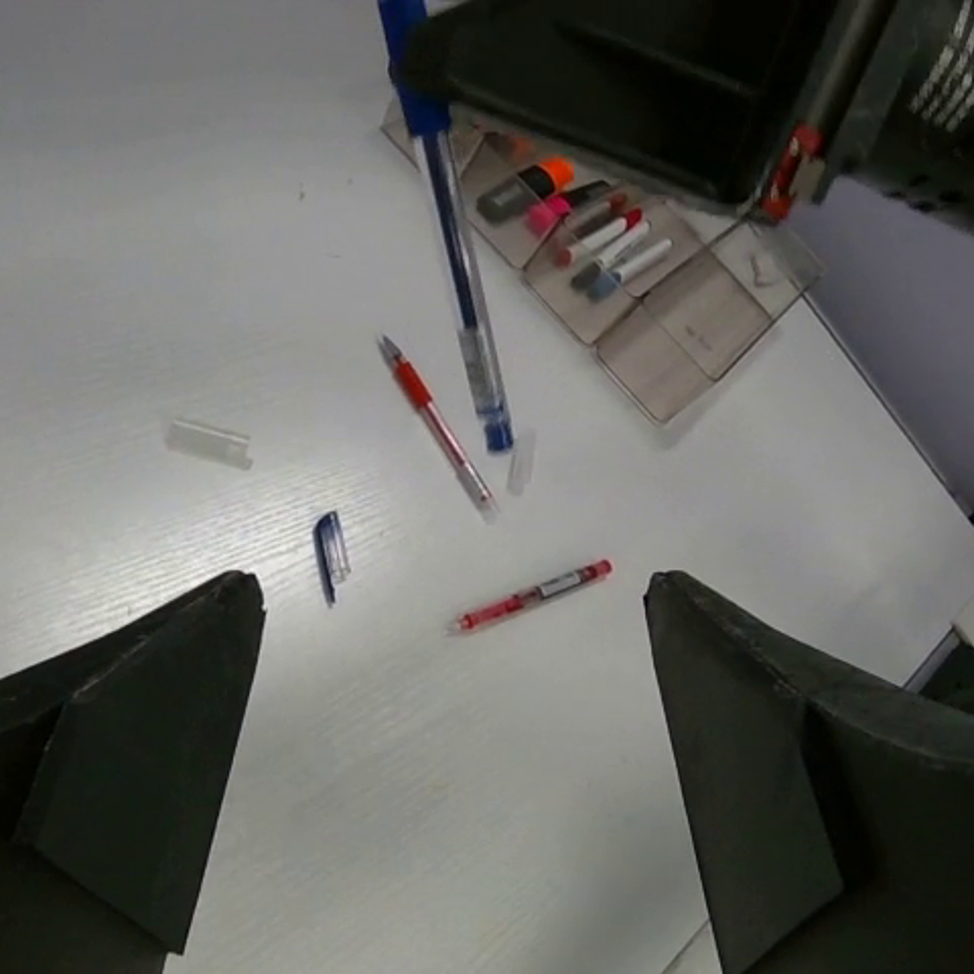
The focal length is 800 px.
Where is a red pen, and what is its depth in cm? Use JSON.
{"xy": [416, 390], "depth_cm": 48.6}
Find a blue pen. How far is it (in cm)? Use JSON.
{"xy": [479, 345], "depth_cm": 20.6}
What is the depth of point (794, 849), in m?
0.081
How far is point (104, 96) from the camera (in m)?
0.486
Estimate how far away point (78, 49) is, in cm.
49.2
